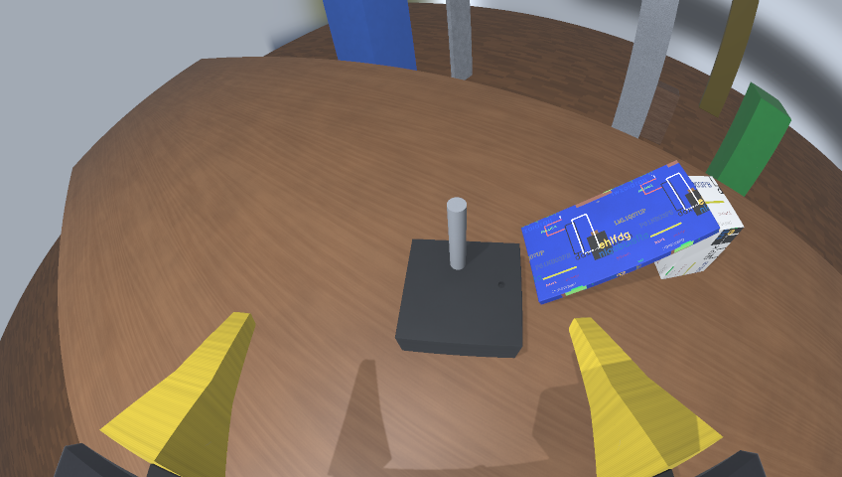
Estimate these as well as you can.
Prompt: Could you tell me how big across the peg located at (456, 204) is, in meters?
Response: 0.010

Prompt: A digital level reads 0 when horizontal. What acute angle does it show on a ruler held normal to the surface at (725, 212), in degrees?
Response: 90

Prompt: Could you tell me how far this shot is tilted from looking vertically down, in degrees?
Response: 37

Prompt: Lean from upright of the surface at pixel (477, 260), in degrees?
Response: 90

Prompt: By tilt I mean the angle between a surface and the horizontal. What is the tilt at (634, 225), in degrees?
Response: 30

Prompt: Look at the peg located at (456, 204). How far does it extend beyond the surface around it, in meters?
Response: 0.053

